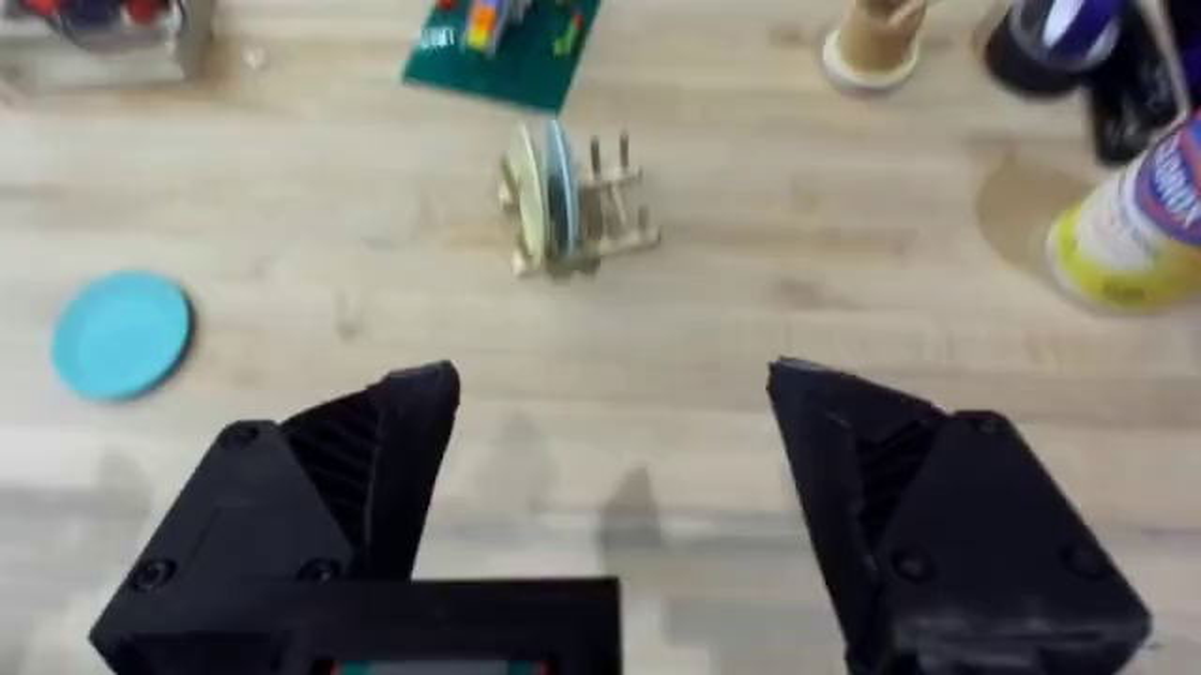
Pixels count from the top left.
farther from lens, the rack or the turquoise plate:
The turquoise plate
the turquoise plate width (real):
0.12 m
